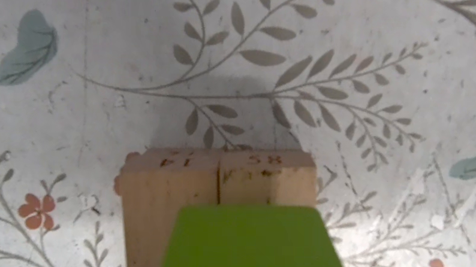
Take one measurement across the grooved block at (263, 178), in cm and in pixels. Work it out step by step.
True span ≈ 2.4 cm
Edges: (219, 178), (316, 178)
Apparent span = 316 − 219 = 97 px
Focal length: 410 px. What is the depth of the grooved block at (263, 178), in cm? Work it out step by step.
Distance = focal length × true span / apparent span = 410 × 2.4 / 97 = 10.1 cm
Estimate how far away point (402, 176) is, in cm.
13.1
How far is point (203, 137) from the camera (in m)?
0.128
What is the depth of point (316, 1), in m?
0.119
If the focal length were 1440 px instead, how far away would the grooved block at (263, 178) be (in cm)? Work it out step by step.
Distance = focal length × true span / apparent span = 1440 × 2.4 / 97 = 35.6 cm
